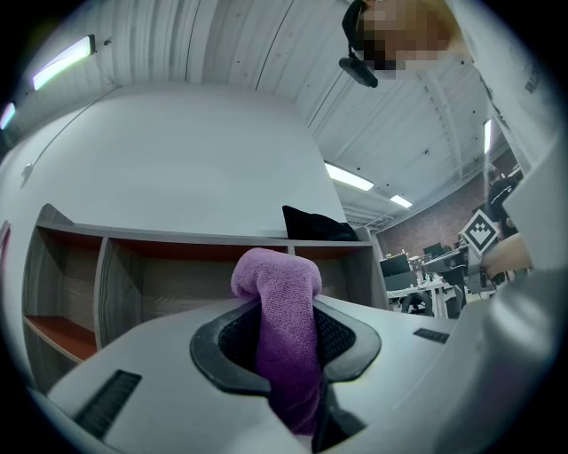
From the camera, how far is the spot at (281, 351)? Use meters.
0.067m or so.
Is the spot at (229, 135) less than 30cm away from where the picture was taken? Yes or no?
No
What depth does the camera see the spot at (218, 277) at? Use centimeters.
About 27.7cm.
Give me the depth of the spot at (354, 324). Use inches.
Its depth is about 2.1in.
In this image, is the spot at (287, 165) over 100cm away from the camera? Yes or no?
No
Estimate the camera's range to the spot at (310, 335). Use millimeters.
Around 73mm.
